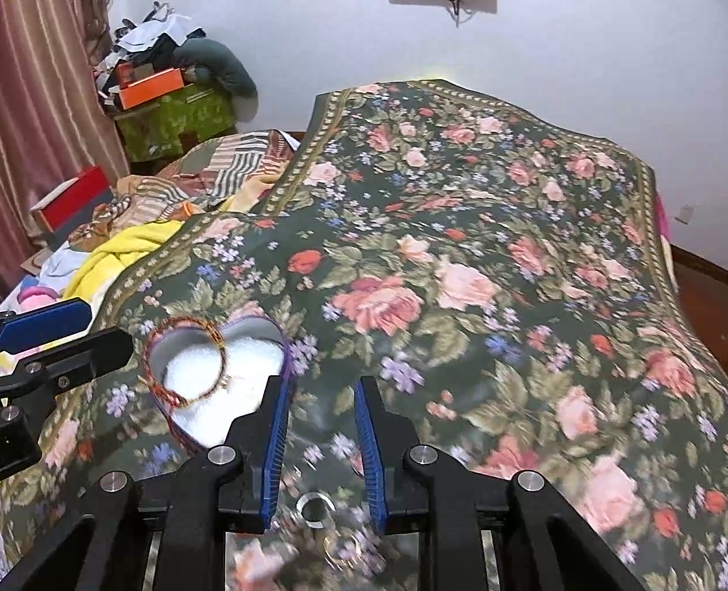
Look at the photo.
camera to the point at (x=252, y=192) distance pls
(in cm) 58.2 cm
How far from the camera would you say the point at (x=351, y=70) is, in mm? 1292 mm
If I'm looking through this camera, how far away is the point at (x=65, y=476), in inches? 6.7 in
